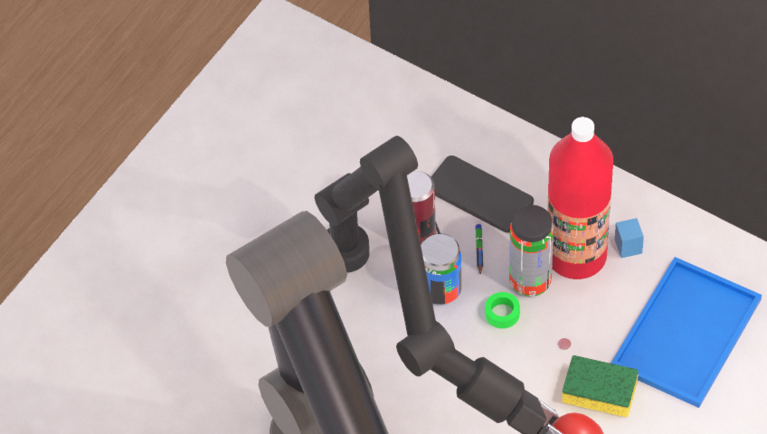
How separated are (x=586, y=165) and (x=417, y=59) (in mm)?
1007

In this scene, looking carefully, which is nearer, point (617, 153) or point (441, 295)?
point (441, 295)

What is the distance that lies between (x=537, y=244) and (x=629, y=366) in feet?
0.72

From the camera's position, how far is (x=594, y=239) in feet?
12.70

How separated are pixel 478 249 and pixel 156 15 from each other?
161.3 cm

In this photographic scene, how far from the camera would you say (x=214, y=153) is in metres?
4.09

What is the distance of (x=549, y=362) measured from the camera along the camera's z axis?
386.9 centimetres

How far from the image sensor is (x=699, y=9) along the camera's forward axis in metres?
4.14

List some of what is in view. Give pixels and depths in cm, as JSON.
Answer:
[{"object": "jar", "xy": [531, 250], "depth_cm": 382.8}, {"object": "tray", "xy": [687, 331], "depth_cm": 388.7}]

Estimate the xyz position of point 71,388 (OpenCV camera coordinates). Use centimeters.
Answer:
(-43.7, 24.0, 386.8)

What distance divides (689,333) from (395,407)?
42.9cm

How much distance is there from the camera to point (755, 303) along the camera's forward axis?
389.9 centimetres

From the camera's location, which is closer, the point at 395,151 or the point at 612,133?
the point at 395,151

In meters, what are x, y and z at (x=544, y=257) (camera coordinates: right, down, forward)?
(0.226, 0.056, 3.852)

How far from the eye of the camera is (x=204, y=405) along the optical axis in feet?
12.62

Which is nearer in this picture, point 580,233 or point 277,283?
point 277,283

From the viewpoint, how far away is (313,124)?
4115 mm

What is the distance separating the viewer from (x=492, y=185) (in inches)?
158.73
